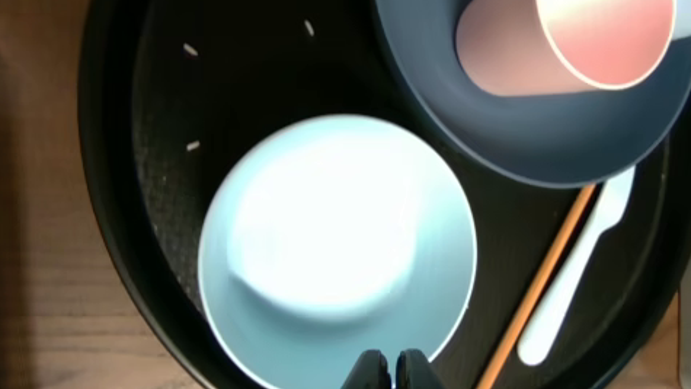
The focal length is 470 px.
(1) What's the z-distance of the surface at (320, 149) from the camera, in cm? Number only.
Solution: 22.3
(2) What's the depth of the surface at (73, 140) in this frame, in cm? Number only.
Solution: 21.4
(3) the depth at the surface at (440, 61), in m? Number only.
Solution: 0.256
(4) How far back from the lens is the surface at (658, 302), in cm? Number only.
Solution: 28.5
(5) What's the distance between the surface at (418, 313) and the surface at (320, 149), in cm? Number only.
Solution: 9.2
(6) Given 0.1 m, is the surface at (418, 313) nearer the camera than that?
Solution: no
